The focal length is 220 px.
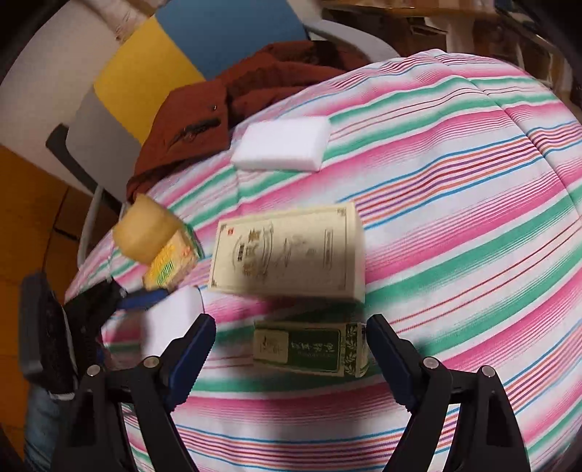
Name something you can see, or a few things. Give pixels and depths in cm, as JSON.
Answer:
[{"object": "striped bedcover", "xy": [455, 218], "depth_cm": 12.8}, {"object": "beige box", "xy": [287, 258], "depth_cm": 12.2}, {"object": "green box", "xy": [309, 347], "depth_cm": 11.9}]

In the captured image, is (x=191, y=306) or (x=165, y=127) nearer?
(x=191, y=306)

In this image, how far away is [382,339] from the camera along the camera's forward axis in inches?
3.51

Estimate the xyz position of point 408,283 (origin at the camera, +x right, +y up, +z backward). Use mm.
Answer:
(79, -19, -134)

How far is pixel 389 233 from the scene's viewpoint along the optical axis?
0.488 feet

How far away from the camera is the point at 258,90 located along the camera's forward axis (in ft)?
0.919

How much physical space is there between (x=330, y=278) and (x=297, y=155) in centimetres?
12.4

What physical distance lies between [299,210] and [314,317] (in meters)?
0.077

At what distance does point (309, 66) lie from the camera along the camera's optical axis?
0.856ft

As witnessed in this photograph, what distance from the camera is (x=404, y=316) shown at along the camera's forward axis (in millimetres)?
129

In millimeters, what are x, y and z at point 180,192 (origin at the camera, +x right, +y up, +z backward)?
(-155, 89, -281)

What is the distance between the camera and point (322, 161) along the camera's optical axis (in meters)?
0.189

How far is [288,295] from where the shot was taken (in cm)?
11.6

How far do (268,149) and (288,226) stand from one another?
0.112m

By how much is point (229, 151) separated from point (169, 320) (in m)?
0.211

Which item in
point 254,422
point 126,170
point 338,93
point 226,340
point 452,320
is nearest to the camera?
point 452,320

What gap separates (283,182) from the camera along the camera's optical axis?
205 millimetres
